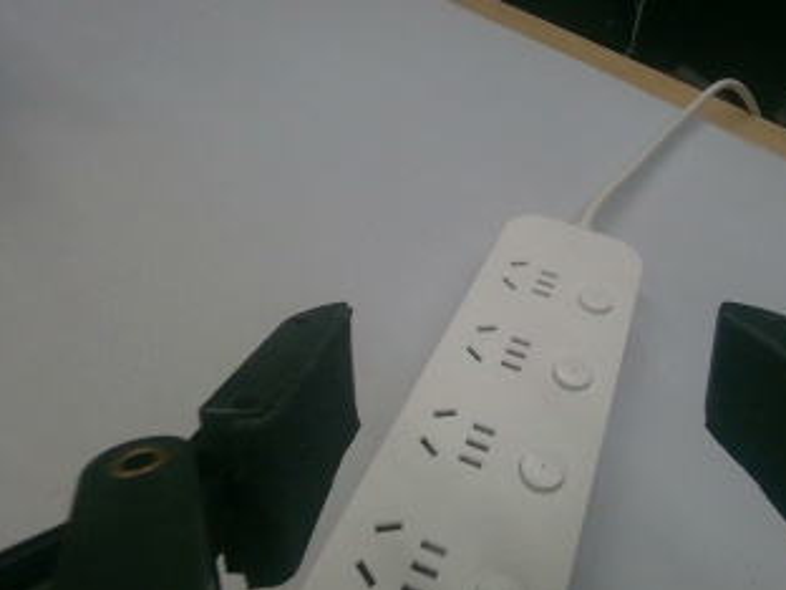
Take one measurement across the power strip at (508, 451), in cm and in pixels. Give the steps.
Actual span ≈ 6.6 cm
Edges: (411, 396), (589, 496)
Span in the image = √((589 - 411)² + (496 - 396)²) = 204 px
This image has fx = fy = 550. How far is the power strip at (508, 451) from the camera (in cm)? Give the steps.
Distance from the camera = focal length × actual span / span in the image = 550 × 6.6 / 204 = 17.8 cm
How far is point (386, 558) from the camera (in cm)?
15.1
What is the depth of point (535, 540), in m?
0.159
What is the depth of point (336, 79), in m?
0.407
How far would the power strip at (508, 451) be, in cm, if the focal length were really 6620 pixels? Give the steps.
Distance from the camera = focal length × actual span / span in the image = 6620 × 6.6 / 204 = 214.2 cm
